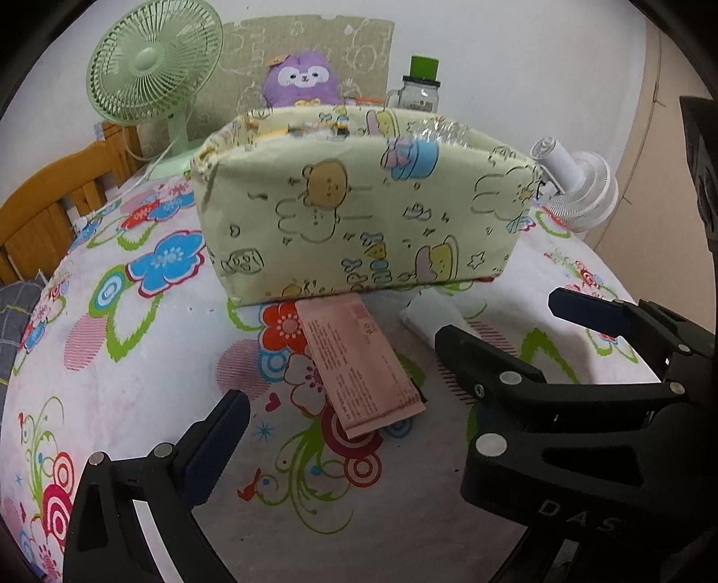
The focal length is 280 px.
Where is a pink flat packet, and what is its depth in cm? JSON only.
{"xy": [359, 372], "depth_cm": 13.2}
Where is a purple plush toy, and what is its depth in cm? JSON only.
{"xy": [303, 81], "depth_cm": 34.2}
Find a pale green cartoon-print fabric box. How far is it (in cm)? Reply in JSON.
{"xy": [359, 215], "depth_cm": 12.8}
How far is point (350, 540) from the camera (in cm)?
8.9
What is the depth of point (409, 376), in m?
0.144
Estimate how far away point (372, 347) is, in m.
0.141
